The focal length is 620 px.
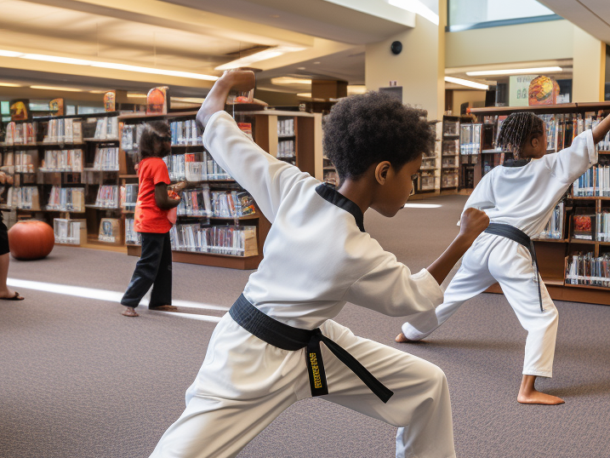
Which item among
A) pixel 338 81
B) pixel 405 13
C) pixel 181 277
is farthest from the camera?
pixel 338 81

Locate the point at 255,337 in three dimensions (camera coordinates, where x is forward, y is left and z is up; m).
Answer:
(1.62, 0.13, -0.28)

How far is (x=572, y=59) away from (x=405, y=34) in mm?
3720

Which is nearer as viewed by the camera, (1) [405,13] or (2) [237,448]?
(2) [237,448]

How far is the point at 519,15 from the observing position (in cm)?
1356

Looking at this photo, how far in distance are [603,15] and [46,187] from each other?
9146 millimetres

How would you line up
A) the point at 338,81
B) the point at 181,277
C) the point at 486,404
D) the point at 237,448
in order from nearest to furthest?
the point at 237,448, the point at 486,404, the point at 181,277, the point at 338,81

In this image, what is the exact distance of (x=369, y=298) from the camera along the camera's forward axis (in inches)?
60.4

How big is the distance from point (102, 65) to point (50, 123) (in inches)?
222

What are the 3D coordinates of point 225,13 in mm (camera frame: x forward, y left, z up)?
(11707, 1511, 4079)

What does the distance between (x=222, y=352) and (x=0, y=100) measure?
15.2 m

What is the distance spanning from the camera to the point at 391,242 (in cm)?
844

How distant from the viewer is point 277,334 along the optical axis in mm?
1611

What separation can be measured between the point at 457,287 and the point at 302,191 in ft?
7.51

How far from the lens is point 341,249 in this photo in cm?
148

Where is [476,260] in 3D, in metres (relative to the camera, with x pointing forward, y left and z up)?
(3.46, -0.96, -0.18)

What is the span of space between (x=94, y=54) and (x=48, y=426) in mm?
12610

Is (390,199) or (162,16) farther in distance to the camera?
(162,16)

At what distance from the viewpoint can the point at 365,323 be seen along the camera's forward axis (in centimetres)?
462

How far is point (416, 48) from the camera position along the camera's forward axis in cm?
1429

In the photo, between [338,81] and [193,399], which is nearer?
[193,399]

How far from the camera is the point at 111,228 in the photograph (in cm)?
866

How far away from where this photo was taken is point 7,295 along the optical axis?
211 inches
